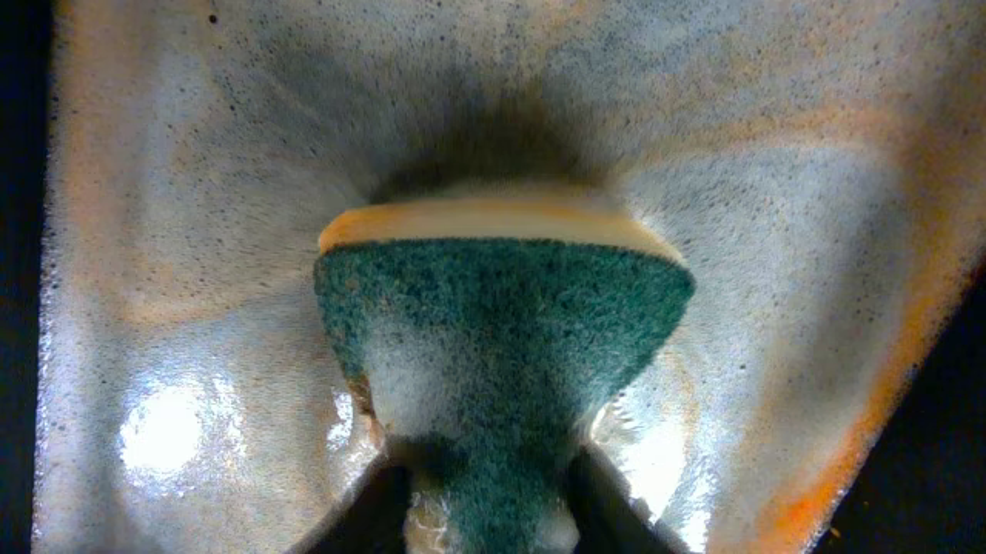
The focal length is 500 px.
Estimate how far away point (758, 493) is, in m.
0.113
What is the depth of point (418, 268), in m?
0.072
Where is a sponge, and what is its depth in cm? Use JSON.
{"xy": [501, 305], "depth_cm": 7.3}
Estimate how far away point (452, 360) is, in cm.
7.6
